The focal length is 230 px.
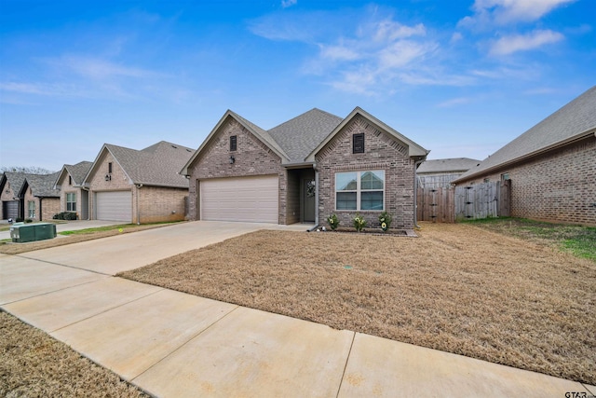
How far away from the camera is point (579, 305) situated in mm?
2969

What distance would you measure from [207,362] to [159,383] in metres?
0.39

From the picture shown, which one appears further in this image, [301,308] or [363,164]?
[363,164]

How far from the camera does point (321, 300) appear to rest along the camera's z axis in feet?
10.6

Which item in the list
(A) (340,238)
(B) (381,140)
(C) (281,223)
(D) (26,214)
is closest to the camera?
(A) (340,238)

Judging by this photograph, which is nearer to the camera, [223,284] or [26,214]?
[223,284]

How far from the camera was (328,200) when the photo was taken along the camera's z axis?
407 inches

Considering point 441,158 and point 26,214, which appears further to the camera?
point 441,158

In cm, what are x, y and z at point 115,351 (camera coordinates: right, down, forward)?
(-184, 153, 227)

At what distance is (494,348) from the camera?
7.16 feet

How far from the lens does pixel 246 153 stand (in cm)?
1230

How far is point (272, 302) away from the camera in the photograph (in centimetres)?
322

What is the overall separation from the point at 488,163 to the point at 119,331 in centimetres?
2119

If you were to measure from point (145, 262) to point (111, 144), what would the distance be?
53.6 ft

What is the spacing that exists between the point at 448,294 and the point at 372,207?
21.1 ft

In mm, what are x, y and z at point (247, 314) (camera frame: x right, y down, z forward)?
(-663, 1510, 2955)

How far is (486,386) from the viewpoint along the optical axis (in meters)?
1.78

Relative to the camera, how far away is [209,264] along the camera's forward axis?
5055mm

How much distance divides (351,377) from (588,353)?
2.25 metres

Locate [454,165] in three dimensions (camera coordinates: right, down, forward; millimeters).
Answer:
(22169, -4736, 31938)

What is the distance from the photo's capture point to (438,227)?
10.3m

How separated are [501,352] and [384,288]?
1595mm

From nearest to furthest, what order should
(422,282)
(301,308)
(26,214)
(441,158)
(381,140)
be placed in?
(301,308) < (422,282) < (381,140) < (26,214) < (441,158)
